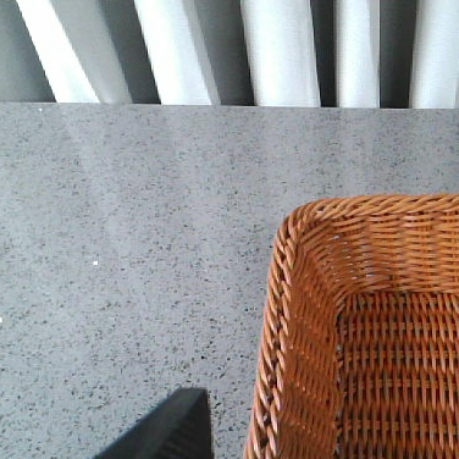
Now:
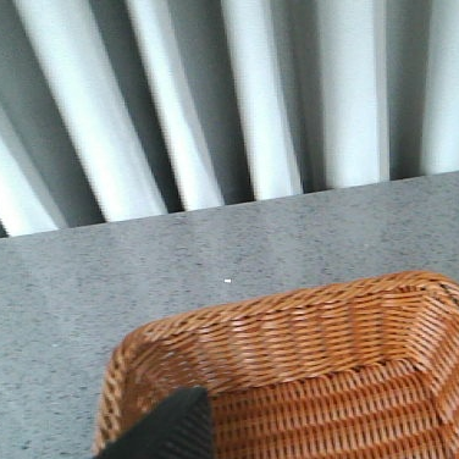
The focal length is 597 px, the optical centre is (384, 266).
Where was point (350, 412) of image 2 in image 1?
out of view
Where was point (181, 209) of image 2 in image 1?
[334, 105]
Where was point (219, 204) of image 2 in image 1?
[375, 106]
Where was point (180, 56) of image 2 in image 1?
out of view
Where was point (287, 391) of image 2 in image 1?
[449, 302]
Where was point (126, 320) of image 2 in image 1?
[278, 203]
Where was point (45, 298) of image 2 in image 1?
[198, 169]
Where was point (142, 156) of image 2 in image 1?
[311, 38]
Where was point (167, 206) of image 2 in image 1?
[321, 100]
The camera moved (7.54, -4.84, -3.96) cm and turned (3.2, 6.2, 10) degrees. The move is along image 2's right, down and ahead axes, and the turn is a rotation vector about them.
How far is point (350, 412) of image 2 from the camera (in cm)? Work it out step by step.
Same point in image 1: out of view, so can't triangulate
Depth ≈ 41.7 cm
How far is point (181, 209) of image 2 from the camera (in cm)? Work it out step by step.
Same point in image 1: (334, 105)
Lens distortion: small
With the camera's turn undone = (334, 105) rotated by (-3.2, -6.2, -10) degrees = (245, 154)
Shift in x = 245 - 181 = 64 px
Pixels from centre = 245 - 384 = -139 px
Depth = (focal length · move right - pixels from centre · move ahead) / shift = (597 · 7.54 - (-139) · (-3.96)) / 64 = (4501.38 - 550.44) / 64 = 3950.94 / 64 = 61.7 cm
